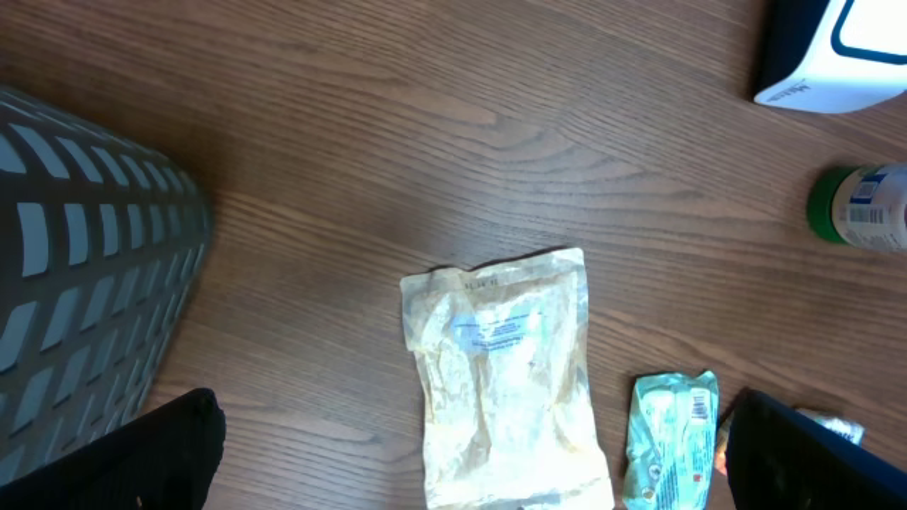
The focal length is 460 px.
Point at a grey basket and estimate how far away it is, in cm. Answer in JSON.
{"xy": [105, 211], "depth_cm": 19.1}
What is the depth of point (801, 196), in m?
0.393
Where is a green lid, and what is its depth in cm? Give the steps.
Pixel: (832, 177)
Edges: (824, 238), (835, 168)
Apparent span = sqrt((835 - 824)^2 + (238 - 168)^2) = 71 px
Real span ≈ 6.0 cm
Depth = focal length * real span / apparent span = 460 * 6.0 / 71 = 38.9 cm
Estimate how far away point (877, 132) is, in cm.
39.1
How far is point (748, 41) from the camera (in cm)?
37.2
